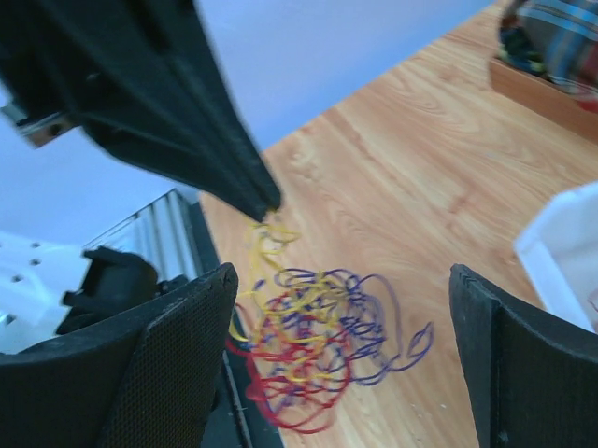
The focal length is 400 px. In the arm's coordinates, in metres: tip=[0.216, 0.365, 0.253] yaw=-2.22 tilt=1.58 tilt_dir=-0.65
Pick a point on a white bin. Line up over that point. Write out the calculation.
White bin: at (579, 256)
Where the gripper would land: (448, 433)
Gap right in the image ≈ 0.142 m
Gap up in the image ≈ 0.137 m
Image right, in the arm's axes = (cos(yaw), sin(yaw)) = (cos(-2.22), sin(-2.22)) = (-0.605, -0.797)
Image up, in the arm's axes = (-sin(yaw), cos(yaw)) = (0.797, -0.605)
Move = gap right × image right + gap up × image up = 0.142 × (-0.605, -0.797) + 0.137 × (0.797, -0.605) = (0.023, -0.196) m
New position = tip + move = (0.216, 0.365) + (0.023, -0.196) = (0.239, 0.169) m
Distance to move = √(0.023² + (-0.196)²) = 0.197 m
Lined up before the move (within 0.02 m)? 0.197 ≥ 0.02, so no
